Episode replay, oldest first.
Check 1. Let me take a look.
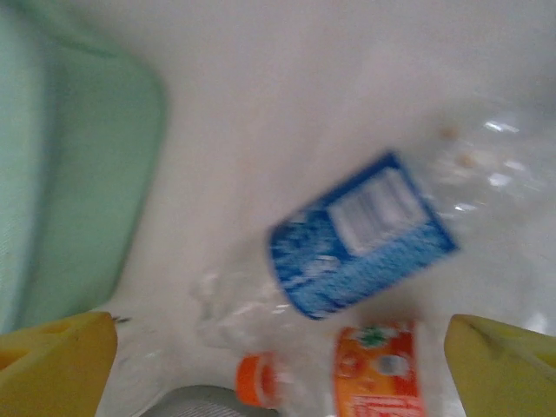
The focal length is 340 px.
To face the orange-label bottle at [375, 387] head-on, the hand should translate 4.5 centimetres to the right and 7.4 centimetres down.
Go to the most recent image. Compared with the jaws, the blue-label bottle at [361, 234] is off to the right.
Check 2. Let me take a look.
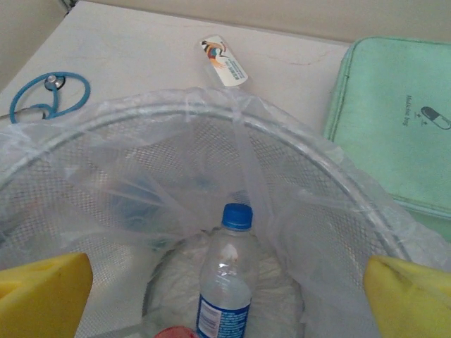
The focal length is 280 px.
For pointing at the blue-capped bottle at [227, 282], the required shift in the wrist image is down.
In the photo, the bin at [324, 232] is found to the right of the gripper.
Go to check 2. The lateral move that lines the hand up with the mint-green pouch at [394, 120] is 21.4 centimetres to the right.
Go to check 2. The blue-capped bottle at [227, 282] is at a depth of 27.2 centimetres.
